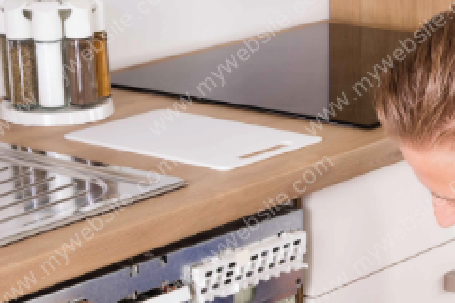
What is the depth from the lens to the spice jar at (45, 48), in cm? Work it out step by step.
Edges: (45, 1), (52, 108)
Real size parallel to the image plane ≈ 14.5 cm
Apparent size = sqrt((52 - 45)^2 + (108 - 1)^2) = 107 px
Focal length ≈ 1950 px
Depth = focal length * real size / apparent size = 1950 * 14.5 / 107 = 264.3 cm
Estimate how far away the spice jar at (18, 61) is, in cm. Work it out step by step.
Edges: (16, 0), (23, 109)
Real size parallel to the image plane ≈ 14.8 cm
Apparent size = sqrt((23 - 16)^2 + (109 - 0)^2) = 109 px
Depth = focal length * real size / apparent size = 1950 * 14.8 / 109 = 264.8 cm
